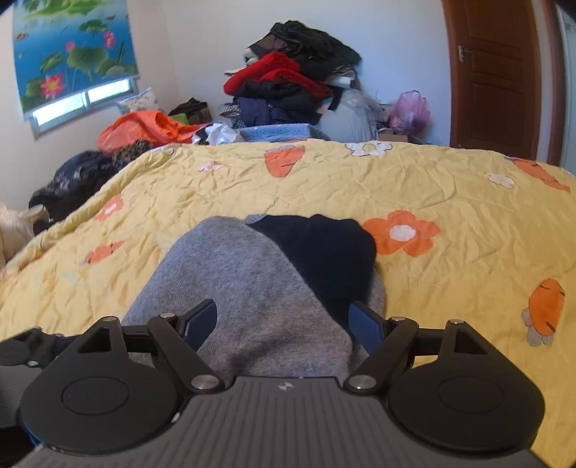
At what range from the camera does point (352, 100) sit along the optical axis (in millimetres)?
1585

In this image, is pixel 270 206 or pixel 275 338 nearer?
pixel 275 338

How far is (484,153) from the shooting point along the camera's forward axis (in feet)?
1.557

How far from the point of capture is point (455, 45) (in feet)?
4.374

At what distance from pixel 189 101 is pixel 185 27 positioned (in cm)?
87.3

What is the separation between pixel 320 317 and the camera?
185 mm

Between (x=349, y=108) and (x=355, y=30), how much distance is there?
0.830 metres

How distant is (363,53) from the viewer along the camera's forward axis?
171.6cm

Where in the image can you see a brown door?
[497, 79]

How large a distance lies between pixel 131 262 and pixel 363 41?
89.42 inches

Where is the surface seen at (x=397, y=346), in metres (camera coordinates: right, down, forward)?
(0.034, 0.031, 0.071)

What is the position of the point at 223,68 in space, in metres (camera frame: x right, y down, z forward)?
(-0.598, -1.698, 2.194)

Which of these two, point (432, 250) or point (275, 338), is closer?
point (275, 338)

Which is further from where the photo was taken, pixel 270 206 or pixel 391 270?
pixel 270 206

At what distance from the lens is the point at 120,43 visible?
1.633 m

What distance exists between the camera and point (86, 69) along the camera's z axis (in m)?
1.431

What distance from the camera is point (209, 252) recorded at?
0.244m

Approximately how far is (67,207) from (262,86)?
1.322 metres
